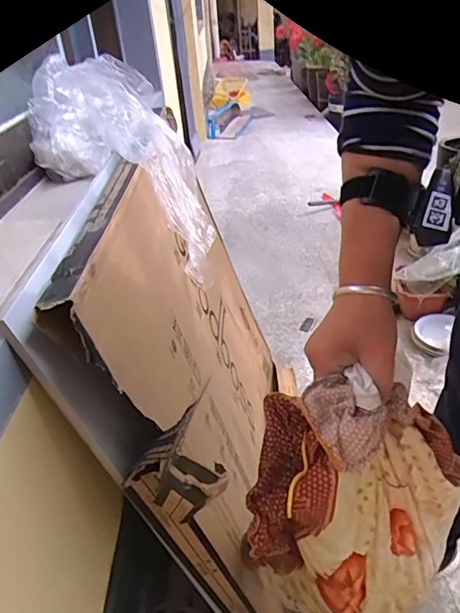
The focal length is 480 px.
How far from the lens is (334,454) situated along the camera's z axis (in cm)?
38.3

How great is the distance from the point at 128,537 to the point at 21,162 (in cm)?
56.5

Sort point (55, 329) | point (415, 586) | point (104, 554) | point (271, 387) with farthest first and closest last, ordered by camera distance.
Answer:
point (271, 387) → point (104, 554) → point (415, 586) → point (55, 329)

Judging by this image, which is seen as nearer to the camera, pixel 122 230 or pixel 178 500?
pixel 178 500

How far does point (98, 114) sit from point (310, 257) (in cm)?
154.8

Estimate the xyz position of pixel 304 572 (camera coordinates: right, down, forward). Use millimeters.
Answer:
(80, 288, 519)

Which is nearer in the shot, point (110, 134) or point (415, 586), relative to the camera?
point (415, 586)

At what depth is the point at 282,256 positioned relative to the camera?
218.6 centimetres

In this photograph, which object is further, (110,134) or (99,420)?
(110,134)

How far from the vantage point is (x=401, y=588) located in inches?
19.52

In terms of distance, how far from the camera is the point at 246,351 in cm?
120.2

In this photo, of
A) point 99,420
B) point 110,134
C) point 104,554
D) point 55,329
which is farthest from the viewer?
point 110,134

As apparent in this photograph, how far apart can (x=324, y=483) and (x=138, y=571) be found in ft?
1.549

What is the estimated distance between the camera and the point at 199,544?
55.6 centimetres

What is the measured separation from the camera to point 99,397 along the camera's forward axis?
1.483 ft

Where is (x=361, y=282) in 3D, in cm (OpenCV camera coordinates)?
(12.4, -2.3, 45.3)

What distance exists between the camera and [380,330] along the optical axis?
427 millimetres

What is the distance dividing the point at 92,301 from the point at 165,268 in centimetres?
28.7

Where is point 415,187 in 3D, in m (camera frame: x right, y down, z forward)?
(0.179, -0.114, 0.461)

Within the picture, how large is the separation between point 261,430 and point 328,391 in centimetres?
72.5

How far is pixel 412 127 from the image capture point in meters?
0.455

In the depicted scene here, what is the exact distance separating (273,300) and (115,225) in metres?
1.360

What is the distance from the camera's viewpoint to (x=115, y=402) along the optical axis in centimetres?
46.7
